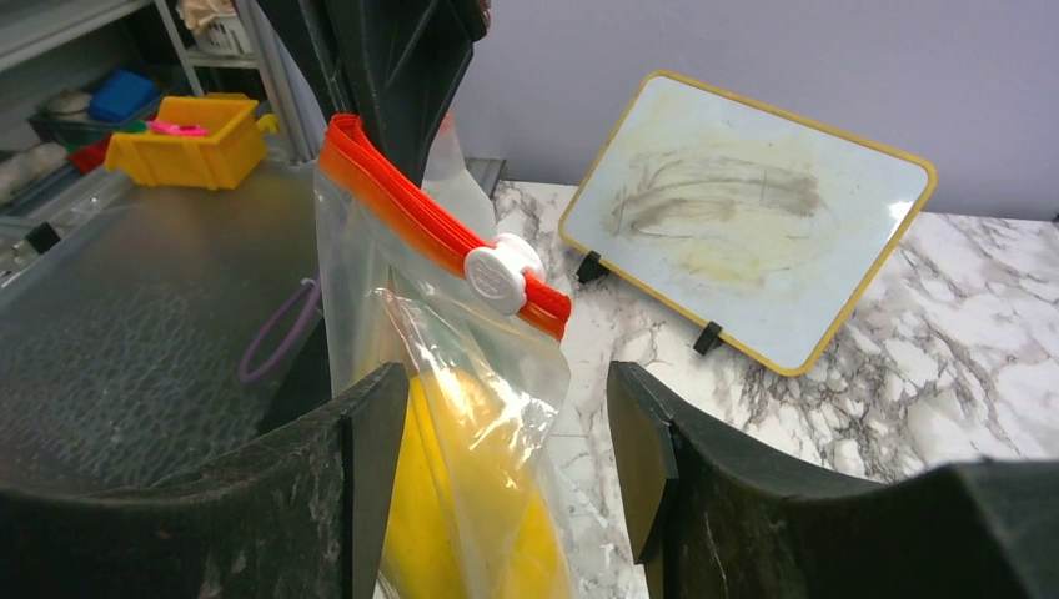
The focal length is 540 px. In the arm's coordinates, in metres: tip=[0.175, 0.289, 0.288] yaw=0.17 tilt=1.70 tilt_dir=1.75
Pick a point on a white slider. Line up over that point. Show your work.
White slider: pixel (497, 265)
Going straight down, the gripper lands at: (508, 369)
Offset right in the picture ≈ -0.001 m
Offset up in the picture ≈ -0.002 m
Picture right, in the arm's axes = (cos(yaw), sin(yaw)) = (cos(0.17), sin(0.17)) = (0.986, 0.169)
Picture up, in the arm's axes = (-sin(yaw), cos(yaw)) = (-0.169, 0.986)
Move = offset right × picture right + offset up × picture up = -0.001 × (0.986, 0.169) + (-0.002) × (-0.169, 0.986) = (-0.001, -0.002) m
New position = tip + move = (0.175, 0.289) + (-0.001, -0.002) = (0.174, 0.287) m
Length of the move = √((-0.001)² + (-0.002)²) = 0.002 m
Lined up before moving (within 0.02 m)? 0.002 < 0.02, so yes
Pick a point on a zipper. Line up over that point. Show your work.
Zipper: pixel (355, 165)
Going straight down, the gripper lands at: (508, 369)
Offset right in the picture ≈ -0.040 m
Offset up in the picture ≈ 0.032 m
Picture right, in the arm's axes = (cos(yaw), sin(yaw)) = (cos(0.17), sin(0.17)) = (0.986, 0.169)
Picture up, in the arm's axes = (-sin(yaw), cos(yaw)) = (-0.169, 0.986)
Move = offset right × picture right + offset up × picture up = -0.040 × (0.986, 0.169) + 0.032 × (-0.169, 0.986) = (-0.045, 0.025) m
New position = tip + move = (0.175, 0.289) + (-0.045, 0.025) = (0.130, 0.314) m
Length of the move = √((-0.045)² + 0.025²) = 0.051 m
Lined up before moving (within 0.02 m)? 0.051 ≥ 0.02, so no
